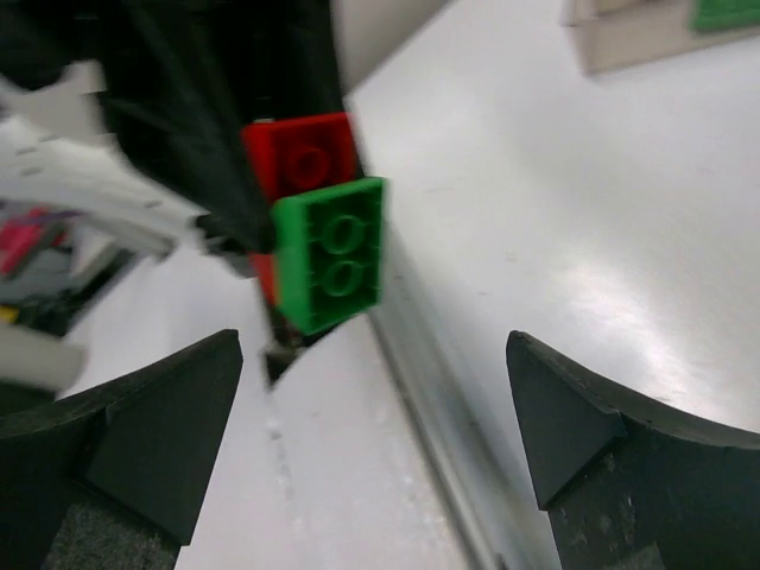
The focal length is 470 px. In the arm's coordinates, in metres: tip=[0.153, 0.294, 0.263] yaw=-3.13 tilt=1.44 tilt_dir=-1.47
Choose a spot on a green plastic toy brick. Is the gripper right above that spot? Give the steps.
Green plastic toy brick: at (328, 226)
Going straight down, the gripper lands at: (576, 460)
Error right in the picture: about 0.006 m (measured parallel to the ground, though from here the point appears left of the landing spot)
Error up in the picture: about 0.022 m
Picture right, in the arm's axes = (cos(yaw), sin(yaw)) = (cos(-3.13), sin(-3.13)) = (-1.000, -0.012)
Picture up, in the arm's axes = (-sin(yaw), cos(yaw)) = (0.012, -1.000)
Move = error right * picture right + error up * picture up = 0.006 * (-1.000, -0.012) + 0.022 * (0.012, -1.000) = (-0.006, -0.022) m
Target = tip + move = (0.153, 0.294) + (-0.006, -0.022) = (0.147, 0.272) m
Length of the move = sqrt((-0.006)^2 + (-0.022)^2) = 0.023 m
Lined up (within 0.02 m)? 0.023 >= 0.02, so no
